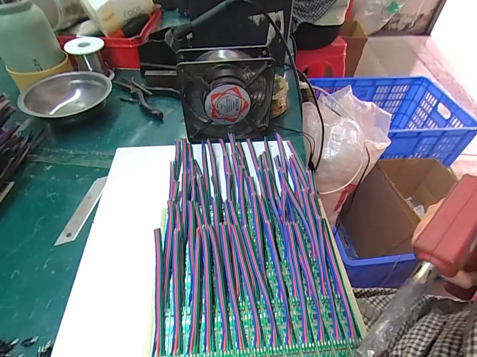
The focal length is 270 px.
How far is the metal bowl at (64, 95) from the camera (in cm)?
44.0
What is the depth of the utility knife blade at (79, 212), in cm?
32.1
